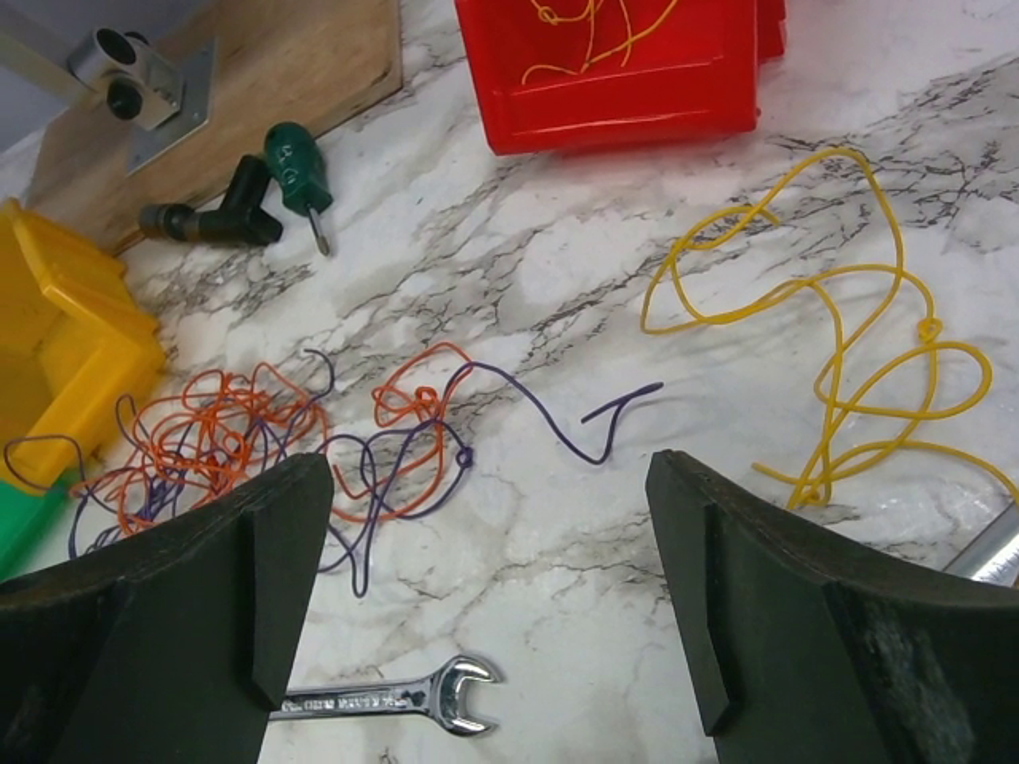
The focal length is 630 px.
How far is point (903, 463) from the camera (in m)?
0.199
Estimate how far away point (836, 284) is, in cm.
22.7
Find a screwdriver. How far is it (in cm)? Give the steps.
Pixel: (295, 159)
Endpoints: (284, 197), (325, 180)
Apparent span = sqrt((325 - 284)^2 + (197 - 180)^2) = 44 px
Physical span ≈ 2.7 cm
Distance from the camera = focal length * physical span / apparent span = 630 * 2.7 / 44 = 38.7 cm
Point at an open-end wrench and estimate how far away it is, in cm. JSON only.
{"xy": [433, 696], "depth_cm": 24.9}
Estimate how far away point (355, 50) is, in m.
0.405
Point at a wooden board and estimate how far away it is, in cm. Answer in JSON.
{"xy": [309, 62], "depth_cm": 42.8}
